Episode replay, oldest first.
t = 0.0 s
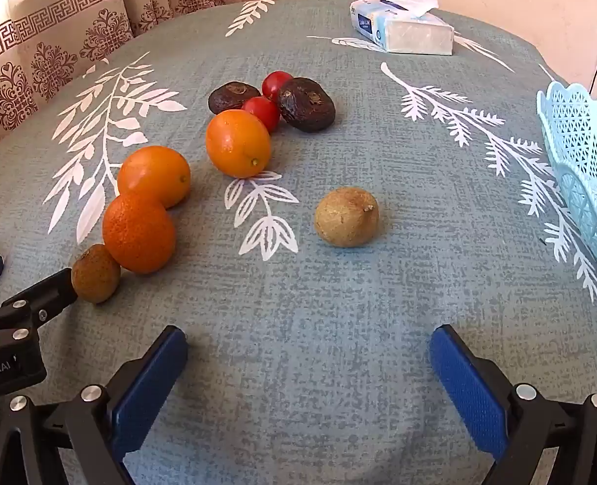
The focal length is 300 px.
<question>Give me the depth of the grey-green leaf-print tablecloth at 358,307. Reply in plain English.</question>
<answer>About 119 millimeters.</answer>
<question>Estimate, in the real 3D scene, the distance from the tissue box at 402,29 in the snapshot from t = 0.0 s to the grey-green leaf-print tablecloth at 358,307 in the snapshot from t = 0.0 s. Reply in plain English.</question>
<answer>It's about 308 millimeters.</answer>
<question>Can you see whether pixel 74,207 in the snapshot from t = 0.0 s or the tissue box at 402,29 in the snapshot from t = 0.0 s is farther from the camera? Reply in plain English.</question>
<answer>The tissue box at 402,29 in the snapshot from t = 0.0 s, it's more distant.</answer>
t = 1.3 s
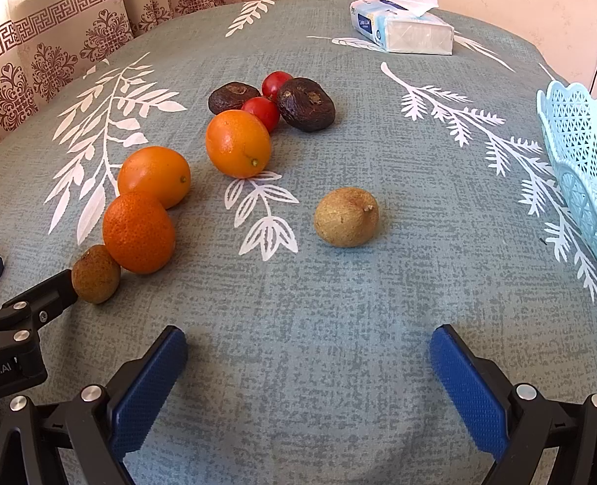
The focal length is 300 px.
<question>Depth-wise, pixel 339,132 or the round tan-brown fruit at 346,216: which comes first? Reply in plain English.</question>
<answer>The round tan-brown fruit at 346,216 is nearer.</answer>
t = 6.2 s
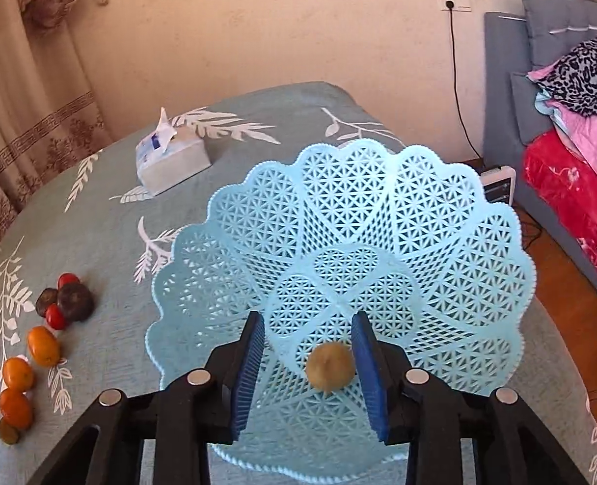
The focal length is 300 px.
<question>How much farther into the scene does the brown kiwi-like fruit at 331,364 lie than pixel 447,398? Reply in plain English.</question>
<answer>by 78 millimeters</answer>
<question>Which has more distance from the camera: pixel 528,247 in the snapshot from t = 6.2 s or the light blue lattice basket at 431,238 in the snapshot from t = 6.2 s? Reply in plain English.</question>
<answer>Pixel 528,247 in the snapshot from t = 6.2 s is more distant.</answer>
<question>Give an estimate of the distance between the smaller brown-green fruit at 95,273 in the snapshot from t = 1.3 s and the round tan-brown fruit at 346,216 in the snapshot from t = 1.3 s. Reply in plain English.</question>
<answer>The distance is about 114 millimeters.</answer>
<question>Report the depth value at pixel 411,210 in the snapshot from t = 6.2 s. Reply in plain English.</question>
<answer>The camera is 205 millimeters from pixel 411,210 in the snapshot from t = 6.2 s.</answer>
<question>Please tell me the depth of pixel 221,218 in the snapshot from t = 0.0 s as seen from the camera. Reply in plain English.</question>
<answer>About 154 millimeters.</answer>
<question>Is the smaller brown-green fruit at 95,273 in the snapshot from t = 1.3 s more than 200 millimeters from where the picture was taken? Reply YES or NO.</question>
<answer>NO</answer>
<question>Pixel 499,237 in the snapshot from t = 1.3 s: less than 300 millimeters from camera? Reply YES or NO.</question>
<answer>YES</answer>
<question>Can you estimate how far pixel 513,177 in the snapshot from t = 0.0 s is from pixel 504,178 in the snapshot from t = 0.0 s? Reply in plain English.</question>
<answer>About 9 millimeters, straight-line.</answer>
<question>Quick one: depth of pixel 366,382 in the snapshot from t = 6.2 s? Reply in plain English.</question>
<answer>Approximately 86 millimeters.</answer>
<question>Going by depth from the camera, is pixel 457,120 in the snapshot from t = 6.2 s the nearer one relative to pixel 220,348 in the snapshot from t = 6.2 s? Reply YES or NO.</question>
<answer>NO</answer>
